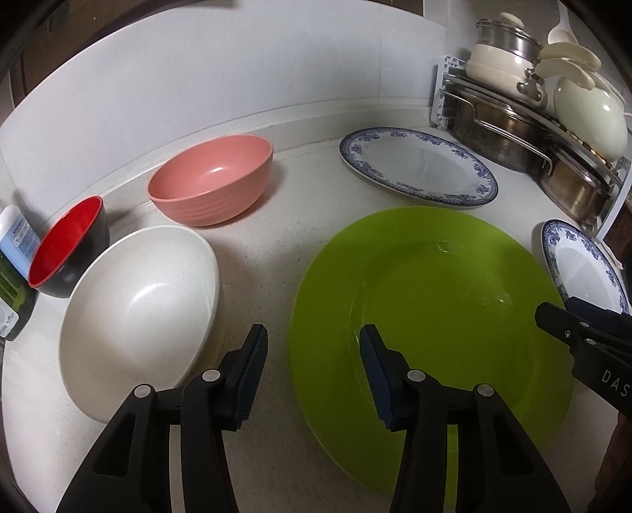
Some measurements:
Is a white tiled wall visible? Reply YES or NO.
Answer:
YES.
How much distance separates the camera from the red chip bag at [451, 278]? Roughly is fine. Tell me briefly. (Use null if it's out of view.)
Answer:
null
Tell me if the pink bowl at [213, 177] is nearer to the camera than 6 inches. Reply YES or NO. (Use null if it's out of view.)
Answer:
NO.
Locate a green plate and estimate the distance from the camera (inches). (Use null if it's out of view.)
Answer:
[434, 292], 6 inches
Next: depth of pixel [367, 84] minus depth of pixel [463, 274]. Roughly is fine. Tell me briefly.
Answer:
Around 5 inches deeper.
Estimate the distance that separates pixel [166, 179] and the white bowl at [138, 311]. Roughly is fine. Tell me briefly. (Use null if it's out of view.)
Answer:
They're about 5 inches apart.
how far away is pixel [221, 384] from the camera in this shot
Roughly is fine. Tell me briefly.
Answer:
Pixel [221, 384] sits about 3 inches away.
